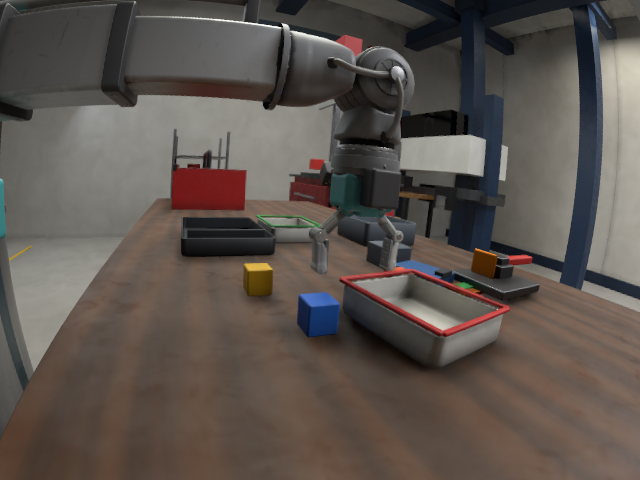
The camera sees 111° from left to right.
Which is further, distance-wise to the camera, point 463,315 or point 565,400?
point 463,315

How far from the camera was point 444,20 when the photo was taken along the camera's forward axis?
12.891 ft

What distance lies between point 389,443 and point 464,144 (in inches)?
153.72

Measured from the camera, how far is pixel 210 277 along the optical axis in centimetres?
39.3

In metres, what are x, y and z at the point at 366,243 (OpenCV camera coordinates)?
(0.091, 0.007, 0.641)

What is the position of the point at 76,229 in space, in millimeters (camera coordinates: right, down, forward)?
(-3436, -148, 3784)

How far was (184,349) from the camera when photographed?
0.742ft

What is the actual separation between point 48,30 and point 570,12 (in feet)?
18.99

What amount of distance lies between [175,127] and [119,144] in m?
0.83

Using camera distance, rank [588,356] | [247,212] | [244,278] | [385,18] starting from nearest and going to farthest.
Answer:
[588,356] < [244,278] < [247,212] < [385,18]

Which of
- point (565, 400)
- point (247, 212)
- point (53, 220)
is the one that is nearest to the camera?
point (565, 400)

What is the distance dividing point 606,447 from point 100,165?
4977mm

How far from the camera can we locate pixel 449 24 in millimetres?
4089

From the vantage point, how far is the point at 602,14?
7.877 ft

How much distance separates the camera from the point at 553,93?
12.958ft

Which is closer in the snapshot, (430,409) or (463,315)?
(430,409)

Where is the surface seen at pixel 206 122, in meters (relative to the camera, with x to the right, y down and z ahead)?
(-1.589, -1.646, 4.243)

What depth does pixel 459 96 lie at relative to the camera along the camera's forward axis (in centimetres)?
588.1

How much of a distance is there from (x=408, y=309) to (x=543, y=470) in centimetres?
22.6

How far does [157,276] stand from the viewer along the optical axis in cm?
37.4

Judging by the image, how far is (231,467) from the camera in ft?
0.42

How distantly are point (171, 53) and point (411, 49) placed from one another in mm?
6249

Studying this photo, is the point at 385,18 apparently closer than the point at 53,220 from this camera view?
No
